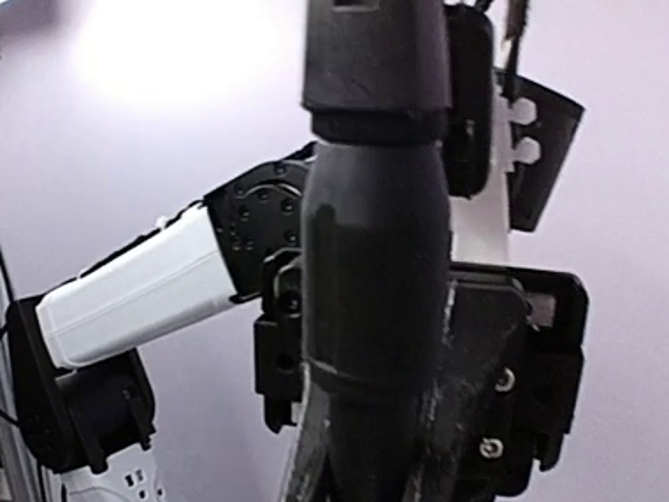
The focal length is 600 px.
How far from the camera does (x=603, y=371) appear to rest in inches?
23.67

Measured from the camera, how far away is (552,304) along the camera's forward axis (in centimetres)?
17.0

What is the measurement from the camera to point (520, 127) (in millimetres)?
214

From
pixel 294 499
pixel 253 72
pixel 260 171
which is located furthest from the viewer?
pixel 253 72

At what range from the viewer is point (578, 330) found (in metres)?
0.17

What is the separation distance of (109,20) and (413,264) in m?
0.60

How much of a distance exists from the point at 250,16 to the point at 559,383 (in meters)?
0.52

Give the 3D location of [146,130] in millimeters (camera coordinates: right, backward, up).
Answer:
(-190, -586, 125)

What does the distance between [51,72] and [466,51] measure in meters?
0.58

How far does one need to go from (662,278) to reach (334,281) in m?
0.62

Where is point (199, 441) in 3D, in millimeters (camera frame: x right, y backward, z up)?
(-145, -609, -204)

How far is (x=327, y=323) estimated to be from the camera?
0.313 feet

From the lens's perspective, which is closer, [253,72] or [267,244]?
[267,244]

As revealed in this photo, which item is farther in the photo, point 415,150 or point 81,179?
point 81,179

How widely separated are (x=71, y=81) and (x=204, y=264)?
15.94 inches

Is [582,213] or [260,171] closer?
[260,171]

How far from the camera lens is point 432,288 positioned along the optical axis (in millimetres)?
93

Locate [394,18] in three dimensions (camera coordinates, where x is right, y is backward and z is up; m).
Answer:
(0.009, -0.080, 0.033)

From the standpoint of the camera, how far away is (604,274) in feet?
1.95

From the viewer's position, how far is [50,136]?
1.923 feet

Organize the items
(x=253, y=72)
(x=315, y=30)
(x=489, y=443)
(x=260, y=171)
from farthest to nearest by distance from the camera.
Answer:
(x=253, y=72), (x=260, y=171), (x=489, y=443), (x=315, y=30)

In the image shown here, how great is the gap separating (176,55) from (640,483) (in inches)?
27.82

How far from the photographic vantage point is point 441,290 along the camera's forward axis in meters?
0.10
